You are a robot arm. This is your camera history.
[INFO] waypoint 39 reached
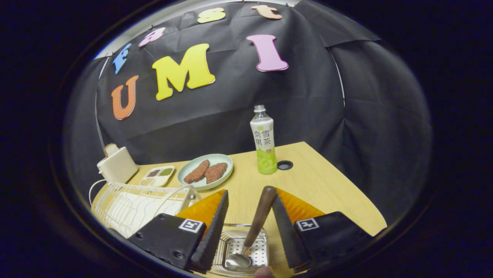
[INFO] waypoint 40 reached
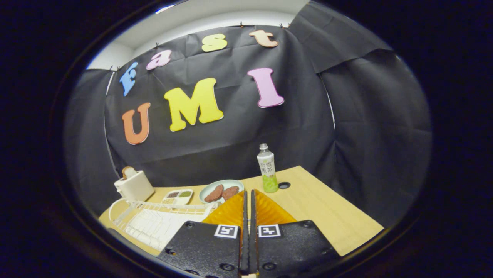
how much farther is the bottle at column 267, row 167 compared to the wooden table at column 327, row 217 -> 188 mm
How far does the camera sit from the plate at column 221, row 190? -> 497 mm
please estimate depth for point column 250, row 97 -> 683 mm
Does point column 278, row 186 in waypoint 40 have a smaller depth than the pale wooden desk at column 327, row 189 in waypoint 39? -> No
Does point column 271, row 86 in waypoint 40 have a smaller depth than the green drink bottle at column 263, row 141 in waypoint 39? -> No
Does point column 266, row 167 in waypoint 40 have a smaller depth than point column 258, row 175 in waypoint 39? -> No
